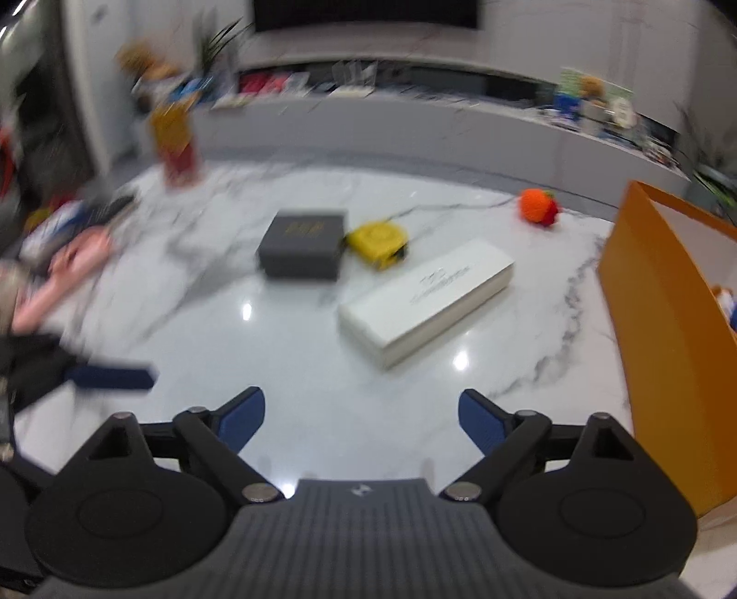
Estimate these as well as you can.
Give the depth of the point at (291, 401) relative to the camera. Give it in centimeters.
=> 22.8 centimeters
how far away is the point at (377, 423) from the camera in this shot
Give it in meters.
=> 0.216 meters
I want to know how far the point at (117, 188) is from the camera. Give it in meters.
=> 1.631 meters
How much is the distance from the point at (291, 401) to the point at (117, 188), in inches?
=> 86.2 inches
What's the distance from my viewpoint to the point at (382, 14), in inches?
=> 46.9 inches
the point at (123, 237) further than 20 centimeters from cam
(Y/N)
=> Y
